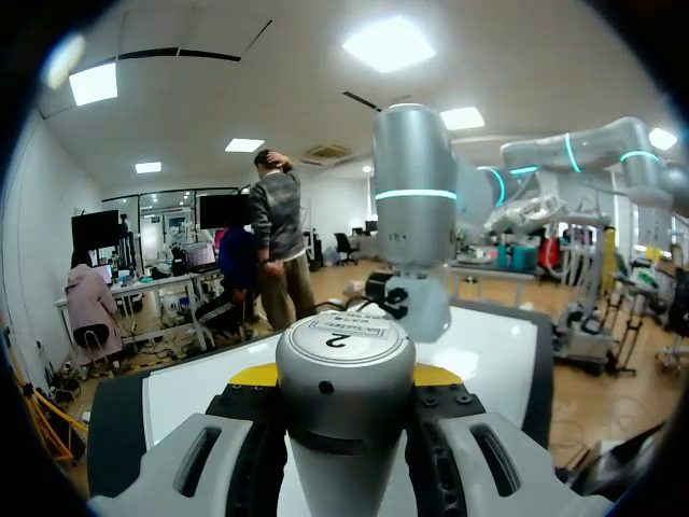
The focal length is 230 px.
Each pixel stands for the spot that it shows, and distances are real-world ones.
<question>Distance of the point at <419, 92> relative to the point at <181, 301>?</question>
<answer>4.07 metres</answer>
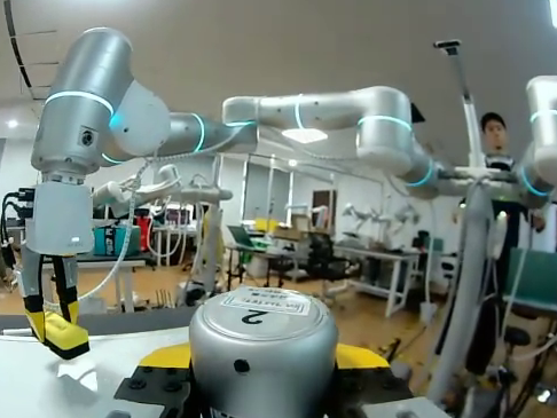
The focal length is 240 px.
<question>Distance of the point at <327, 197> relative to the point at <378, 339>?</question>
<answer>3.41 metres</answer>
